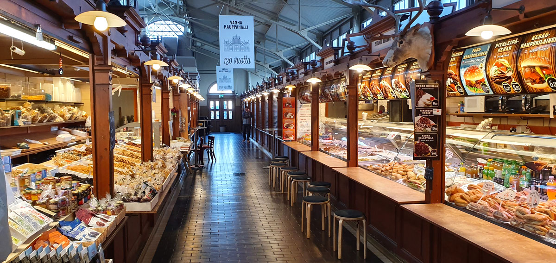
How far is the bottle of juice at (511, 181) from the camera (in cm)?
361.3
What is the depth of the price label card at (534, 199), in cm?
327.0
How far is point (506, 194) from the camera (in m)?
3.523
